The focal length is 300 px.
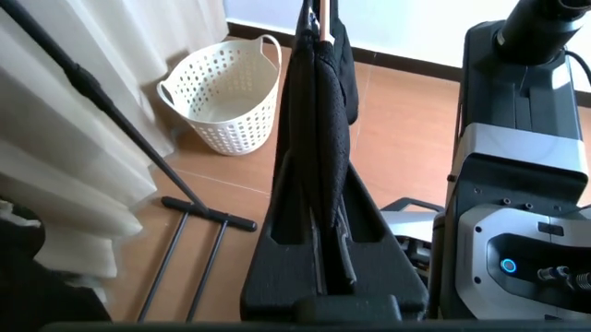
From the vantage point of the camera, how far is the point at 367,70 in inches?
59.98

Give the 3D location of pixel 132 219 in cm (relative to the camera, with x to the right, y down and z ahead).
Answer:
(-61.5, 20.4, 114.6)

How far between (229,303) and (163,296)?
0.793 feet

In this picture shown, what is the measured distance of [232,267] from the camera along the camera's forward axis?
43.77 inches

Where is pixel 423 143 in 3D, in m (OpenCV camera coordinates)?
(0.589, -0.103, 1.335)

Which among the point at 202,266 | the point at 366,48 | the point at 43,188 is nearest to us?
the point at 43,188

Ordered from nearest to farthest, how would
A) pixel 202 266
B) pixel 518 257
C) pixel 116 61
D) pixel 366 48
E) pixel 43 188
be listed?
pixel 518 257 < pixel 43 188 < pixel 116 61 < pixel 202 266 < pixel 366 48

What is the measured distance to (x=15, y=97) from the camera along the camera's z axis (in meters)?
0.621

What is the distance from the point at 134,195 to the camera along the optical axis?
1.158m

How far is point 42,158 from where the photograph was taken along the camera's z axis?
772 millimetres

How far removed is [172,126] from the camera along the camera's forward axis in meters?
1.289

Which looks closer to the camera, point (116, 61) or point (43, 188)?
point (43, 188)

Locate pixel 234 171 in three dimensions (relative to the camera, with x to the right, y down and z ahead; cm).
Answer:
(-24.9, 2.0, 128.9)

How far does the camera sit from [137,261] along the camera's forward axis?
1.124 m

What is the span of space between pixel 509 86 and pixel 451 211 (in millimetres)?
214

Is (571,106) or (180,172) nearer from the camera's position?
(571,106)

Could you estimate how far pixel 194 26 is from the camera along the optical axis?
50.79 inches

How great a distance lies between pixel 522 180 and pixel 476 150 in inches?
2.72

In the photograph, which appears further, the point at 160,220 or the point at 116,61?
the point at 160,220

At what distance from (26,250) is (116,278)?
79.8 centimetres

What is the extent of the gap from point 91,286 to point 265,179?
0.711 meters

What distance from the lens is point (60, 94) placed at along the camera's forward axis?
0.776m

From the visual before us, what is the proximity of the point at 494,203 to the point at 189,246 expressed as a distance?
104.0cm
